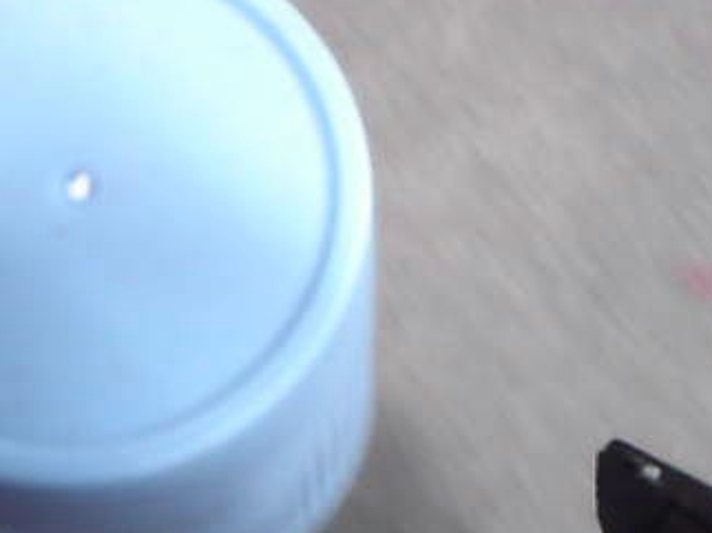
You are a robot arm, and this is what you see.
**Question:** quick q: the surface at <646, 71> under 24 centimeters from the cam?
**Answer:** No.

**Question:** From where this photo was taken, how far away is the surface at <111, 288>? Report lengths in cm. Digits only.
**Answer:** 9.8

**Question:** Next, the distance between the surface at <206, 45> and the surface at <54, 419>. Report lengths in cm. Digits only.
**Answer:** 4.5

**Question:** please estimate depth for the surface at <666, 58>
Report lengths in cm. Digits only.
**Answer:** 32.7

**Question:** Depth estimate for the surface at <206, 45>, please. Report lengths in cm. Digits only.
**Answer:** 11.2

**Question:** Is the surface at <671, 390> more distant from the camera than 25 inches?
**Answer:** No.

